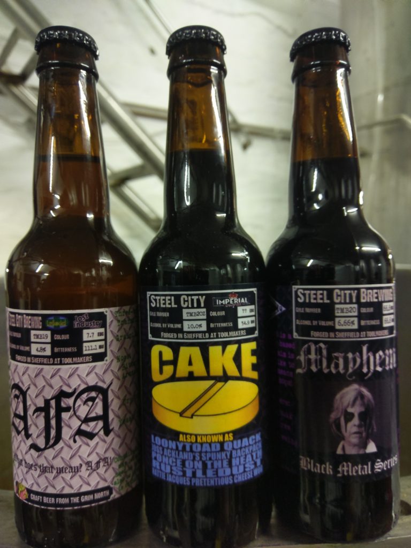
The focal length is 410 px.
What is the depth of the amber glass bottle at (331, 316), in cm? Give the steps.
Opposite edges: (321, 28), (340, 542)
Physical size ~ 25.3 cm
Size in the image = sqrt((340 - 321)**2 + (542 - 28)**2) = 514 px
Depth = focal length * physical size / size in the image = 410 * 25.3 / 514 = 20.2 cm
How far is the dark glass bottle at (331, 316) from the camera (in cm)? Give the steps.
Opposite edges: (321, 28), (340, 542)
Physical size ~ 25.3 cm
Size in the image = sqrt((340 - 321)**2 + (542 - 28)**2) = 514 px
Depth = focal length * physical size / size in the image = 410 * 25.3 / 514 = 20.2 cm
